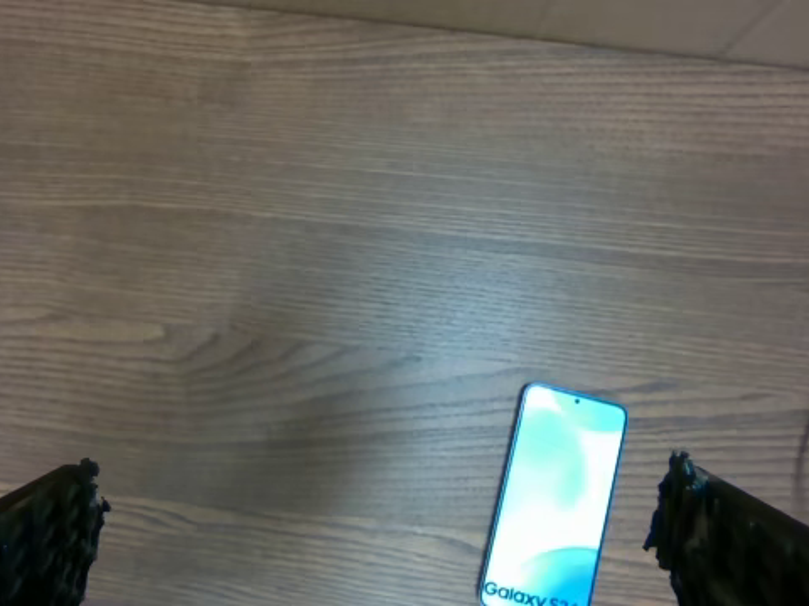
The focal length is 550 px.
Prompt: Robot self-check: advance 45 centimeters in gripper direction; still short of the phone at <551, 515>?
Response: no

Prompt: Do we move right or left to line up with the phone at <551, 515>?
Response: right

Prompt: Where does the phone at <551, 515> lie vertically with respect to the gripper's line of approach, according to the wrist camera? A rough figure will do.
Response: 23 centimeters down

